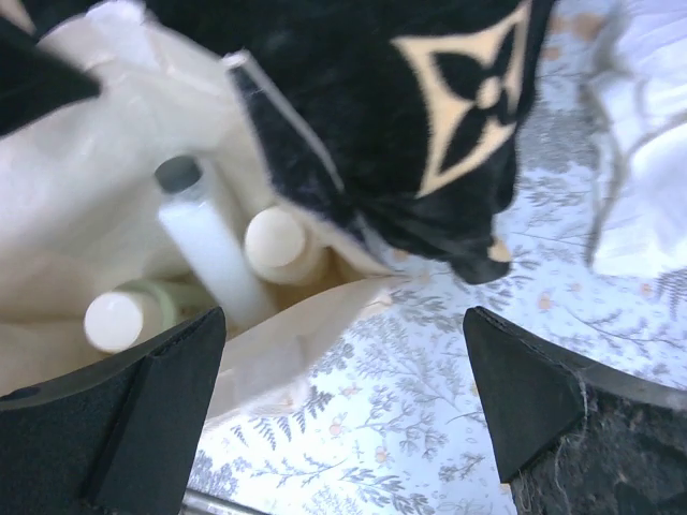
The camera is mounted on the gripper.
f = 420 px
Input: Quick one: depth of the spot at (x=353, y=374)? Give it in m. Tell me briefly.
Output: The spot at (x=353, y=374) lies at roughly 0.469 m from the camera.
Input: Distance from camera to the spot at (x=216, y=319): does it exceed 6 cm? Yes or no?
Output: yes
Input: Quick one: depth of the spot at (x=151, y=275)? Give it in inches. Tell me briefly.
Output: Seen from the camera, the spot at (x=151, y=275) lies at a depth of 17.4 in.
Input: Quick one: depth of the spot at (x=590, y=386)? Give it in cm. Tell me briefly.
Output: Measured from the camera, the spot at (x=590, y=386) is 7.8 cm away.
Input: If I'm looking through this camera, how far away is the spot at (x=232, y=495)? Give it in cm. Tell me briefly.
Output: Along the camera's viewing axis, the spot at (x=232, y=495) is 46.0 cm out.
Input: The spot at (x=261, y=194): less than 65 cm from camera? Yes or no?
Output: yes
